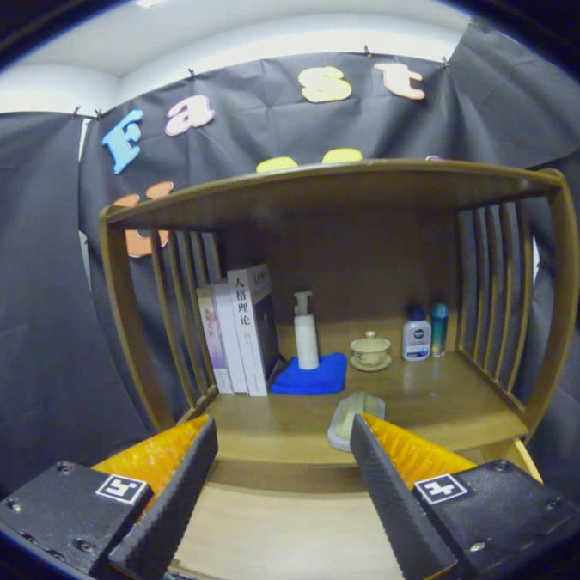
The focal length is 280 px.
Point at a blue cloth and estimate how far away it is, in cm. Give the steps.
Pixel: (320, 381)
Edges: (279, 374), (344, 374)
Span in pixels = 344 - 279 = 65 px
True span ≈ 12.8 cm
Depth = focal length · true span / span in pixels = 280 · 12.8 / 65 = 55.1 cm
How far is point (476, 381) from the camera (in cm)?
42.2
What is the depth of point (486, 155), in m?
0.642
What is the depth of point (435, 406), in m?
0.381
